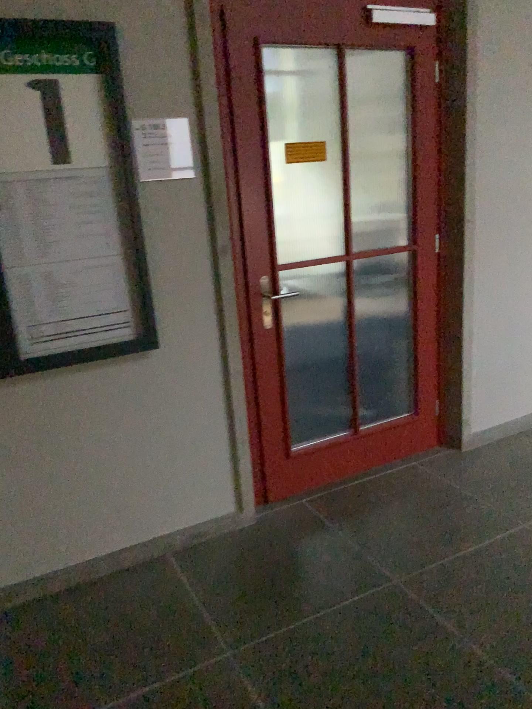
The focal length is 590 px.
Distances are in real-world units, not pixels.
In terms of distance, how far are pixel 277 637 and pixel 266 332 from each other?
3.96 feet

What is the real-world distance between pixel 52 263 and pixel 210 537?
1302 mm

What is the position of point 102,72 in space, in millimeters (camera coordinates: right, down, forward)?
(-553, -937, 2004)

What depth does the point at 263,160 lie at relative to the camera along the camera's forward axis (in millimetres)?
2404

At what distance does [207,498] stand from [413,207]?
1703 millimetres

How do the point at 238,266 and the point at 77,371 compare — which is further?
the point at 238,266

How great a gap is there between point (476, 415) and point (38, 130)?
98.7 inches

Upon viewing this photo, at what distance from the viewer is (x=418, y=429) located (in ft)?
10.2

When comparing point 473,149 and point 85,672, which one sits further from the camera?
point 473,149

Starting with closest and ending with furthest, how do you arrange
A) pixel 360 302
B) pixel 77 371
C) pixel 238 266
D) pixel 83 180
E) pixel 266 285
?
pixel 83 180 → pixel 77 371 → pixel 238 266 → pixel 266 285 → pixel 360 302

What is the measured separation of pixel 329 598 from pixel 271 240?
1441 millimetres

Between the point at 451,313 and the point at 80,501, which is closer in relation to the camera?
the point at 80,501

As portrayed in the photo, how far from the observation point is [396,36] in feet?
8.45

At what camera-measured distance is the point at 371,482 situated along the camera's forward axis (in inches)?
114

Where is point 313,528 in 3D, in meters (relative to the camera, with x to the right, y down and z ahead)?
(0.21, 0.79, 2.55)

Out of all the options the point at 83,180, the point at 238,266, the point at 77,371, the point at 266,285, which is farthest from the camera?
the point at 266,285

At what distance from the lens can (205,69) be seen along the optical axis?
2.19 metres

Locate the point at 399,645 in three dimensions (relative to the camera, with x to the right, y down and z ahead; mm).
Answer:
(428, 952, 1873)

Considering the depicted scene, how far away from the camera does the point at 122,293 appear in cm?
221

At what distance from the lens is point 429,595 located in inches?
82.0

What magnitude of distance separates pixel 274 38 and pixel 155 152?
70cm

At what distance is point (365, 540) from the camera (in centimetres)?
243

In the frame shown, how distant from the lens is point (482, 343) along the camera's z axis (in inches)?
120
